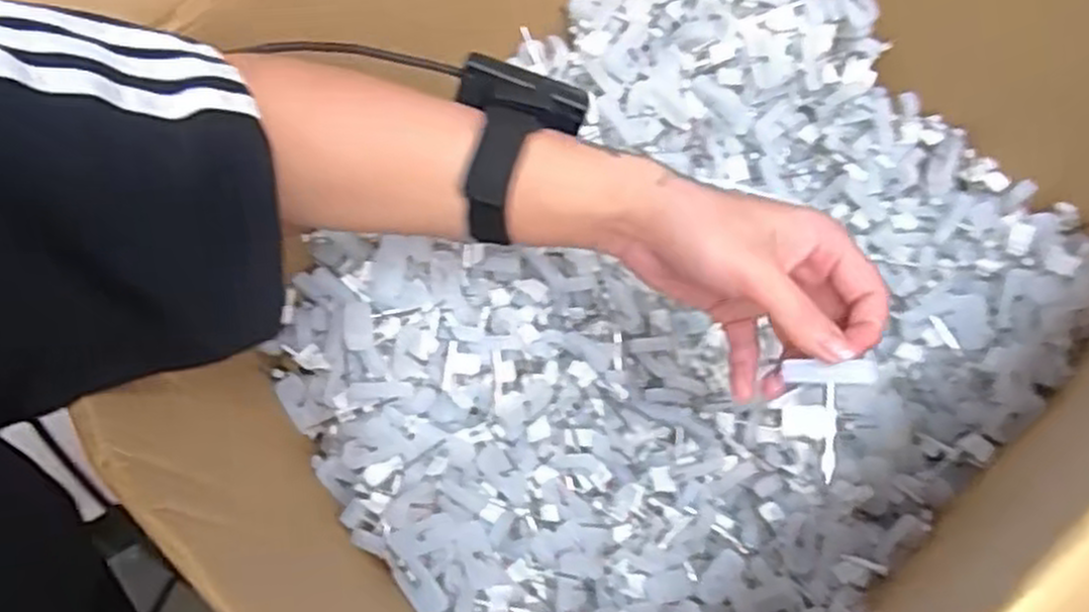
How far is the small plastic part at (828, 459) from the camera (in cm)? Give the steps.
Edge pixels: (827, 363), (827, 485)
Physical size ≈ 5.5 cm
Size in pixels = 485 − 363 = 122 px
Focal length ≈ 800 px
Distance = focal length × physical size / size in pixels = 800 × 5.5 / 122 = 36.1 cm
